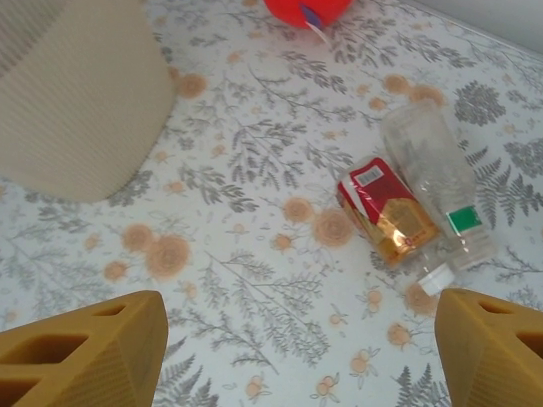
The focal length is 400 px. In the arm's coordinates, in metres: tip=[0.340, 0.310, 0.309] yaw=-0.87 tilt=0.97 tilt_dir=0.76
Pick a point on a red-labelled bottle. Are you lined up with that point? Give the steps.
Red-labelled bottle: pixel (388, 206)
Spot straight below the gripper: (329, 363)
Gap right in the image ≈ 0.058 m
Gap up in the image ≈ 0.122 m
Image right, in the arm's axes = (cos(yaw), sin(yaw)) = (cos(-0.87), sin(-0.87)) = (0.645, -0.764)
Image up, in the arm's axes = (-sin(yaw), cos(yaw)) = (0.764, 0.645)
Move = gap right × image right + gap up × image up = 0.058 × (0.645, -0.764) + 0.122 × (0.764, 0.645) = (0.131, 0.034) m
New position = tip + move = (0.340, 0.310) + (0.131, 0.034) = (0.471, 0.344) m
Distance to move = √(0.131² + 0.034²) = 0.135 m
Lined up (within 0.02 m)? 0.135 ≥ 0.02, so no
